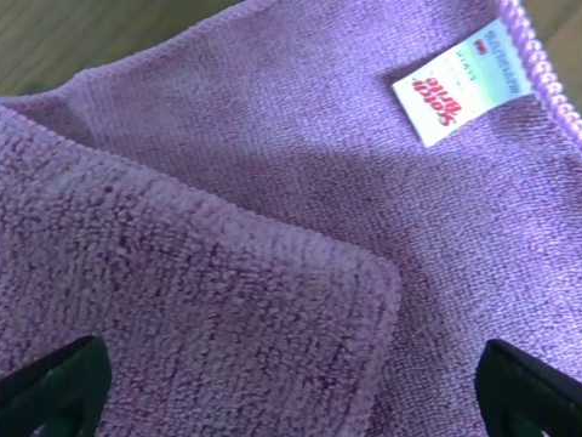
Estimate, in the real 3D scene, the distance from the point at (120, 46) to the point at (165, 120). In meters, please. Reply in plain English.
=> My estimate is 0.030 metres.
The point at (272, 180) is how far from the camera (meters)? Reply in plain English.
=> Maybe 0.121 metres.
Can you measure the point at (272, 180) to the point at (424, 186) (meters)? Reply in plain English.
=> Somewhere around 0.046 metres.
Compute the depth of the point at (153, 344) in camera coordinates. In meters, please. Reply in plain English.
=> The depth is 0.106 metres.
